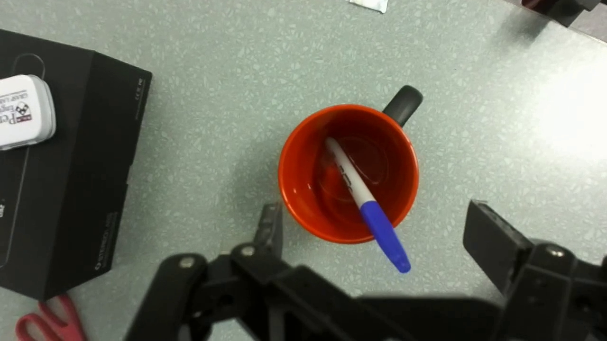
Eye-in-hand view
Input: slim pen visible?
Output: yes
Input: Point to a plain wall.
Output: I can't see the plain wall here.
